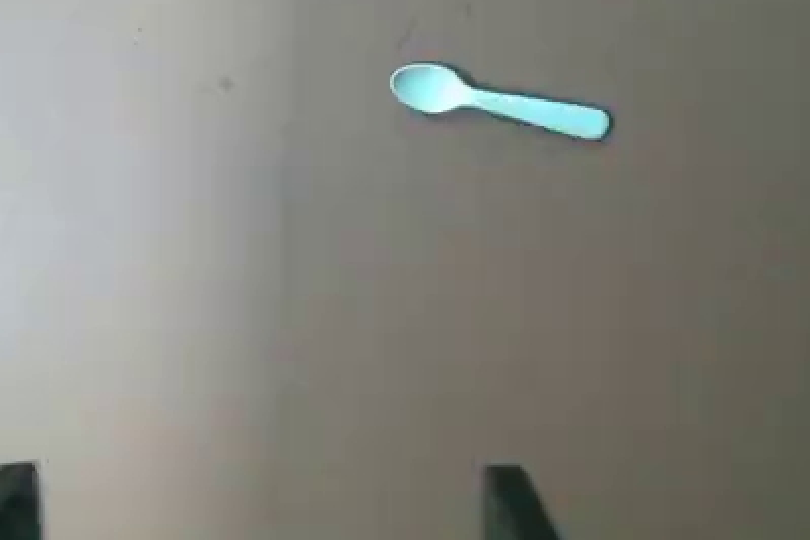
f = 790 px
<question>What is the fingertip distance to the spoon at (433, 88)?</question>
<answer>approx. 0.436 m</answer>
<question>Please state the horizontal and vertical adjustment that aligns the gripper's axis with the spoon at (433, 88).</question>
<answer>0.094 m right / 0.088 m up</answer>
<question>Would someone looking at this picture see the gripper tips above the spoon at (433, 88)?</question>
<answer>no</answer>
